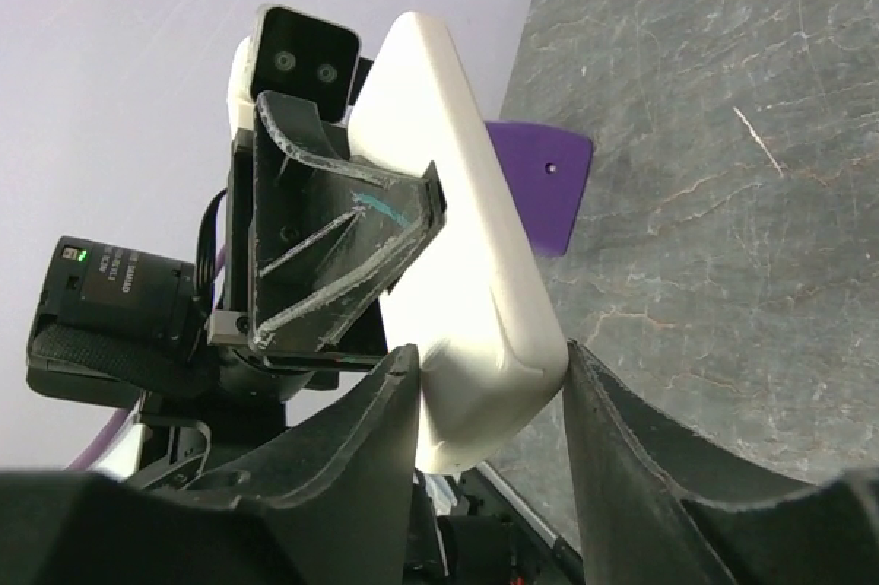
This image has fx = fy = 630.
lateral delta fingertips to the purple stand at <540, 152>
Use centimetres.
Best guess: 3.8 centimetres to the right.
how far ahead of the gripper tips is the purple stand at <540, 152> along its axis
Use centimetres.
33.9 centimetres or so.
